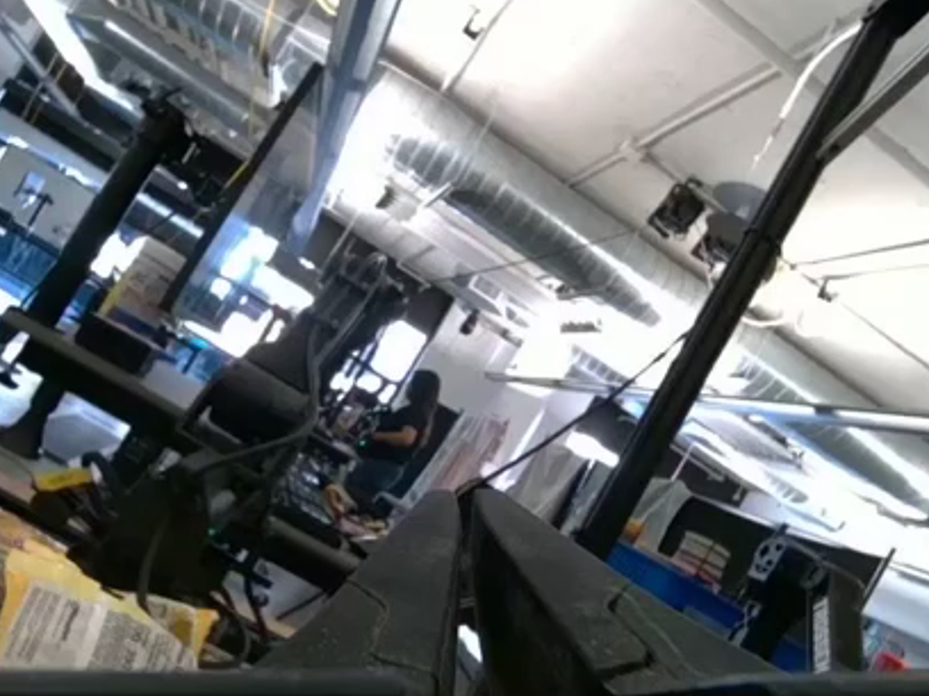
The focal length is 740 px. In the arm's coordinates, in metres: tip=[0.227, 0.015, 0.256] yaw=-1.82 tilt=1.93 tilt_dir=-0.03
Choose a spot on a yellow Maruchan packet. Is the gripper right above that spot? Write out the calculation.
Yellow Maruchan packet: at (67, 626)
Spot straight below the gripper: below the image
Error right in the image ~ -0.121 m
Error up in the image ~ 0.263 m
Image right, in the arm's axes = (cos(yaw), sin(yaw)) = (cos(-1.82), sin(-1.82)) = (-0.247, -0.969)
Image up, in the arm's axes = (-sin(yaw), cos(yaw)) = (0.969, -0.247)
Move = error right * image right + error up * image up = -0.121 * (-0.247, -0.969) + 0.263 * (0.969, -0.247) = (0.285, 0.052) m
Goal = tip + move = (0.227, 0.015) + (0.285, 0.052) = (0.512, 0.067) m
Distance to move = sqrt(0.285**2 + 0.052**2) = 0.290 m
Lined up (within 0.02 m)? 0.290 >= 0.02, so no
